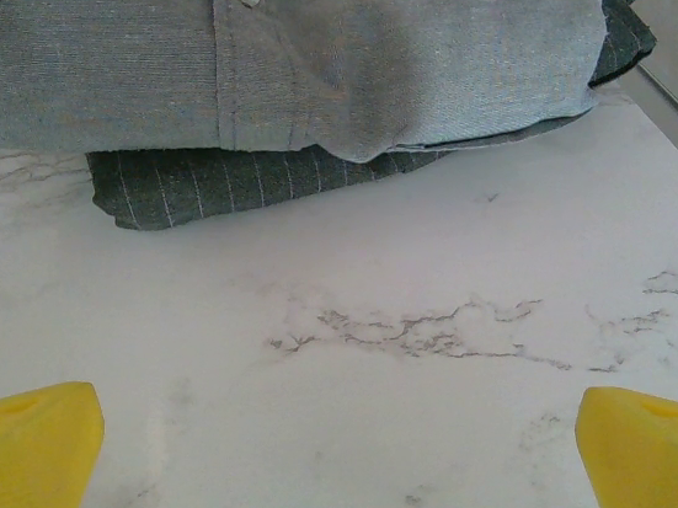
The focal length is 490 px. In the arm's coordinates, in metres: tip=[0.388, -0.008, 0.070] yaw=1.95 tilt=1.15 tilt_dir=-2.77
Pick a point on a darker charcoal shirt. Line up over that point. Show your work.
Darker charcoal shirt: at (225, 190)
Spot straight below the gripper: (335, 483)
Error right in the picture ~ -0.042 m
Error up in the picture ~ 0.092 m
Picture right, in the arm's axes = (cos(yaw), sin(yaw)) = (cos(1.95), sin(1.95)) = (-0.370, 0.929)
Picture up, in the arm's axes = (-sin(yaw), cos(yaw)) = (-0.929, -0.370)
Move = error right * picture right + error up * picture up = -0.042 * (-0.370, 0.929) + 0.092 * (-0.929, -0.370) = (-0.070, -0.073) m
New position = tip + move = (0.388, -0.008) + (-0.070, -0.073) = (0.318, -0.081) m
Length of the move = sqrt((-0.070)**2 + (-0.073)**2) = 0.101 m
Lined up before the move (within 0.02 m)? 0.101 >= 0.02, so no
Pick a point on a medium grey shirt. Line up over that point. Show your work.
Medium grey shirt: at (313, 36)
Spot straight below the gripper: (335, 483)
Error right in the picture ~ -0.010 m
Error up in the picture ~ 0.120 m
Picture right, in the arm's axes = (cos(yaw), sin(yaw)) = (cos(1.95), sin(1.95)) = (-0.370, 0.929)
Picture up, in the arm's axes = (-sin(yaw), cos(yaw)) = (-0.929, -0.370)
Move = error right * picture right + error up * picture up = -0.010 * (-0.370, 0.929) + 0.120 * (-0.929, -0.370) = (-0.108, -0.054) m
New position = tip + move = (0.388, -0.008) + (-0.108, -0.054) = (0.280, -0.062) m
Length of the move = sqrt((-0.108)**2 + (-0.054)**2) = 0.121 m
Lined up before the move (within 0.02 m)? 0.121 >= 0.02, so no
